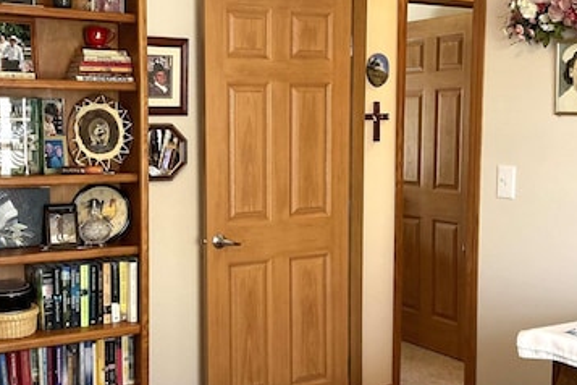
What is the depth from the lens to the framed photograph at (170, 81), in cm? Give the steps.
Edge pixels: (168, 37), (168, 115)
True size across the line of sight ≈ 34.7 cm
Size in pixels = 115 - 37 = 78 px
Focal length ≈ 860 px
Depth = focal length × true size / size in pixels = 860 × 34.7 / 78 = 382.6 cm
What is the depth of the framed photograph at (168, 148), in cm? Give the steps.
Edge pixels: (167, 123), (167, 180)
True size across the line of sight ≈ 25.1 cm
Size in pixels = 180 - 123 = 57 px
Depth = focal length × true size / size in pixels = 860 × 25.1 / 57 = 378.7 cm
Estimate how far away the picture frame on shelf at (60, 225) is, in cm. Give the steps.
Edge pixels: (60, 203), (60, 246)
True size across the line of sight ≈ 17.4 cm
Size in pixels = 246 - 203 = 43 px
Depth = focal length × true size / size in pixels = 860 × 17.4 / 43 = 348.0 cm
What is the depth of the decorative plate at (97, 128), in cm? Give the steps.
Edge pixels: (101, 94), (101, 170)
True size across the line of sight ≈ 31.1 cm
Size in pixels = 170 - 94 = 76 px
Depth = focal length × true size / size in pixels = 860 × 31.1 / 76 = 351.9 cm
